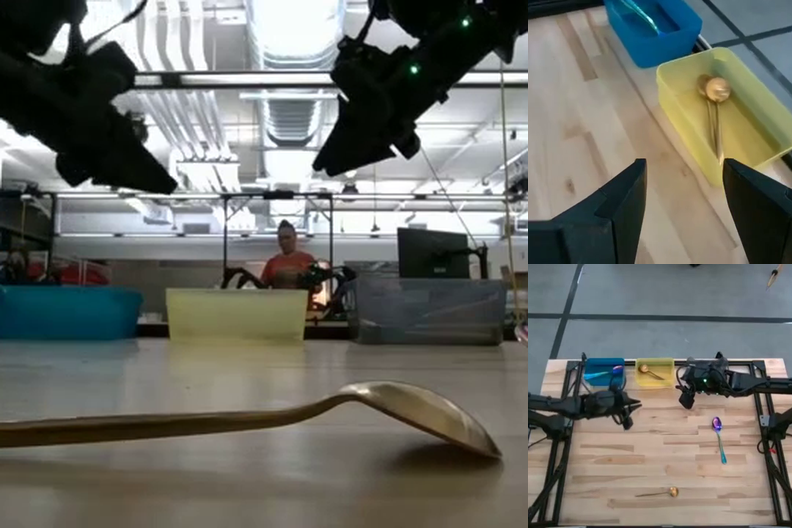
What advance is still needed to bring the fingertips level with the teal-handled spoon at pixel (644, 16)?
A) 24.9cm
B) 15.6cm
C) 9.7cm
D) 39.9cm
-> D) 39.9cm
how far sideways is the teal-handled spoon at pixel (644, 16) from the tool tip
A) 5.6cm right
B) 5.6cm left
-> B) 5.6cm left
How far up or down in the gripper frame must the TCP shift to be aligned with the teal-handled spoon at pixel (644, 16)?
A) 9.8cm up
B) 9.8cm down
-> A) 9.8cm up
